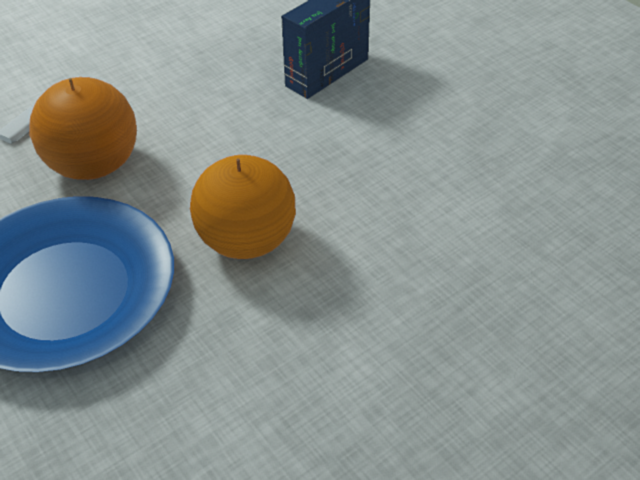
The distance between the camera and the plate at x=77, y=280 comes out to 60.7 centimeters.
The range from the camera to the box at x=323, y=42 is 72.6 centimeters.
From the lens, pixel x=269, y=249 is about 60.1 centimeters away.
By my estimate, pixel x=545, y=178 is 67.9 centimeters from the camera.
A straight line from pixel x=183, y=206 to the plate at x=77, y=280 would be 10.3 centimeters long.
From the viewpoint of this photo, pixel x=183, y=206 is 66.3 centimeters away.
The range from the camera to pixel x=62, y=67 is 79.1 centimeters.
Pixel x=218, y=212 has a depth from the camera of 57.7 centimeters.
